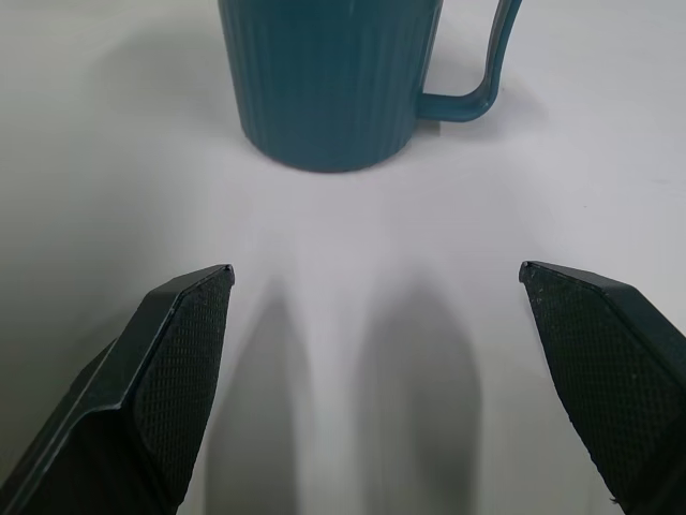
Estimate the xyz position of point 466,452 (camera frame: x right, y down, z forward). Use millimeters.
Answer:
(30, 46, 100)

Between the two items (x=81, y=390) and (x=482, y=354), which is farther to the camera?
(x=482, y=354)

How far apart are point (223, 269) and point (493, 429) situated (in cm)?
7.5

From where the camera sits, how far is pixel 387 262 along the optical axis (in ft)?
0.44

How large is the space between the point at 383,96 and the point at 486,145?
0.06 metres

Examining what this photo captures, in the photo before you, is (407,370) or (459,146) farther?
(459,146)

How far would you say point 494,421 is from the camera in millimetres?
104

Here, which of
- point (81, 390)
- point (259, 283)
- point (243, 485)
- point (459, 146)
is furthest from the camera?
point (459, 146)

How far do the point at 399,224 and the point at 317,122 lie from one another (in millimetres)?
44

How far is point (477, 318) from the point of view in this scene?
0.397 feet

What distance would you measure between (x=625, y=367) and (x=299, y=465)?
0.226 feet

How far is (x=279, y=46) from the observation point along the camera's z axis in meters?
0.12

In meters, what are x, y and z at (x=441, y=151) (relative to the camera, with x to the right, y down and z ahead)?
(0.041, -0.042, 0.170)

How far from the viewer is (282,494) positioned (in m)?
0.09

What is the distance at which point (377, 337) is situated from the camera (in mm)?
117

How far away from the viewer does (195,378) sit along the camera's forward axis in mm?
75

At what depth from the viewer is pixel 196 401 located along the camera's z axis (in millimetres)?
75

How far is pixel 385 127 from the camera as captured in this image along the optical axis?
15.2 cm

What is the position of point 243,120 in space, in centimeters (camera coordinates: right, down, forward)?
(-3.7, -5.3, 16.6)

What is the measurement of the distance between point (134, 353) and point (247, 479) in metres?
0.05

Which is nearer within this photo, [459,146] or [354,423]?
[354,423]

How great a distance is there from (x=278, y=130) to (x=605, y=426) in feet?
0.43

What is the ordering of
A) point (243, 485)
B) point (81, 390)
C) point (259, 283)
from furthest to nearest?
point (259, 283), point (243, 485), point (81, 390)
